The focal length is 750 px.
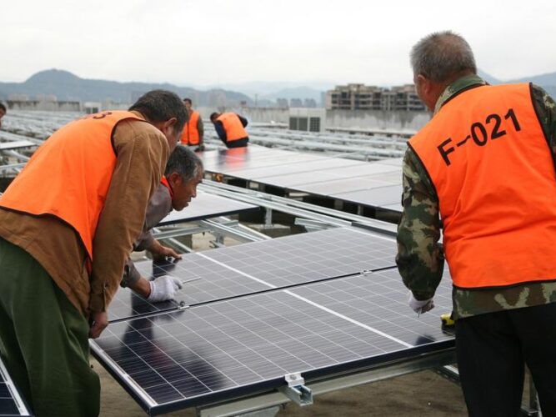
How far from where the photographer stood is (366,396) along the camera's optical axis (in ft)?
17.9

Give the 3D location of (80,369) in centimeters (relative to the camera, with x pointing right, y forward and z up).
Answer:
(-81, 309, -66)

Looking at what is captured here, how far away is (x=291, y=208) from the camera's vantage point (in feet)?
25.1

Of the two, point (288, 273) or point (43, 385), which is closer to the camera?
point (43, 385)

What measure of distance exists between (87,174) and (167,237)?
3.47 meters

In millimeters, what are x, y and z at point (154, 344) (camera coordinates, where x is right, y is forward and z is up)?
(-567, 3453, -626)

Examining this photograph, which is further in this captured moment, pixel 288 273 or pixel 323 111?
pixel 323 111

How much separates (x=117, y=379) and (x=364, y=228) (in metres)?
3.01

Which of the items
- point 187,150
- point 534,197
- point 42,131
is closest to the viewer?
point 534,197

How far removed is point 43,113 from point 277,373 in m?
42.2

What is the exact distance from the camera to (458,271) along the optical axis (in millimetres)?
2907

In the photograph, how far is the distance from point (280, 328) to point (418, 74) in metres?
1.35

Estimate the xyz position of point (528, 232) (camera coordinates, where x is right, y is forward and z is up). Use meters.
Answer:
(0.92, 2.78, -0.09)

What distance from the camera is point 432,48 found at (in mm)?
3053

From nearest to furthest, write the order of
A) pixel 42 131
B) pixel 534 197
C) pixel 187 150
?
pixel 534 197, pixel 187 150, pixel 42 131

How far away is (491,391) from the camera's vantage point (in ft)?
9.54

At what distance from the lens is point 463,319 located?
2915 mm

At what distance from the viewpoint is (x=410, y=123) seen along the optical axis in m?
26.3

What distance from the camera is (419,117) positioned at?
2554 centimetres

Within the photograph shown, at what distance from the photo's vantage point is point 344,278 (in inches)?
173

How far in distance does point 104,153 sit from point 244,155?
10477 mm

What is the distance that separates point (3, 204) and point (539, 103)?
7.13 feet

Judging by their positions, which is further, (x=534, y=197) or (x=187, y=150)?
(x=187, y=150)
